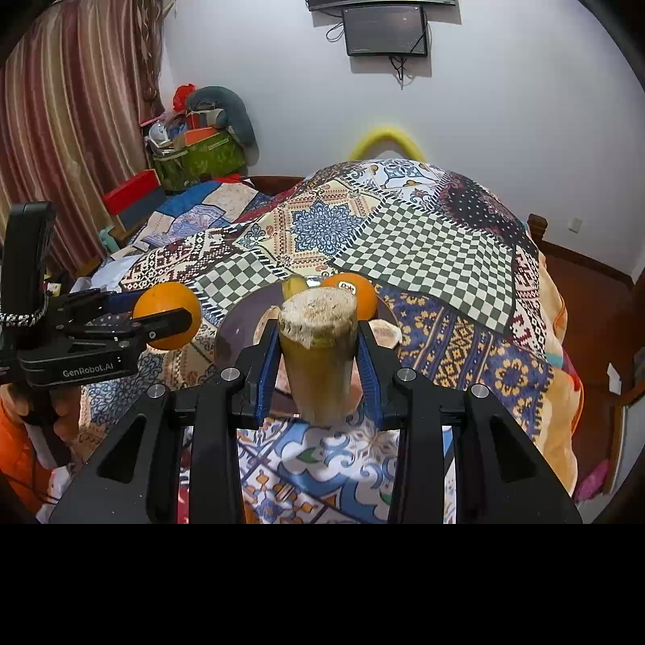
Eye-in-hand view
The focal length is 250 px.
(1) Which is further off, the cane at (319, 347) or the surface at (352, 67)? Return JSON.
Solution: {"result": "surface at (352, 67)"}
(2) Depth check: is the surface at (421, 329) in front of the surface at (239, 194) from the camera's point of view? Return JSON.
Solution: {"result": true}
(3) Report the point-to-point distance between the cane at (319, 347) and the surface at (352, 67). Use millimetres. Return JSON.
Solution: {"result_mm": 1378}
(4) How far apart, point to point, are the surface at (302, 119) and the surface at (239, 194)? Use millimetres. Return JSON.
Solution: {"result_mm": 722}
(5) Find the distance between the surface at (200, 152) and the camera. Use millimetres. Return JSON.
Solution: {"result_mm": 1279}
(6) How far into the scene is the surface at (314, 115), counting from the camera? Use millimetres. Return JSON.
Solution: {"result_mm": 1242}
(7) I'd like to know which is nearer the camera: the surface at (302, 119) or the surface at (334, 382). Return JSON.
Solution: {"result": "surface at (334, 382)"}
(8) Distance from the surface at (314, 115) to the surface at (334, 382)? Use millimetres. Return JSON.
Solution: {"result_mm": 1464}
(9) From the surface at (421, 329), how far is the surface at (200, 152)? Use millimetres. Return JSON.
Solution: {"result_mm": 1512}
